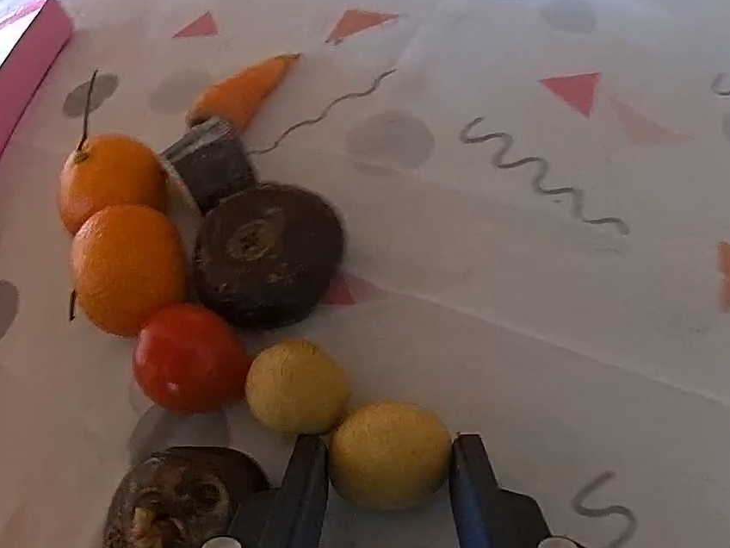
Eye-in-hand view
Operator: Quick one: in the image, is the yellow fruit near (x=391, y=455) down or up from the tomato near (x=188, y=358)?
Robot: down
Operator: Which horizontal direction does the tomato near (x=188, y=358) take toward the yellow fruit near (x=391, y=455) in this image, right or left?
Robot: right
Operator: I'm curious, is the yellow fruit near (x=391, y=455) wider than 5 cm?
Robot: no
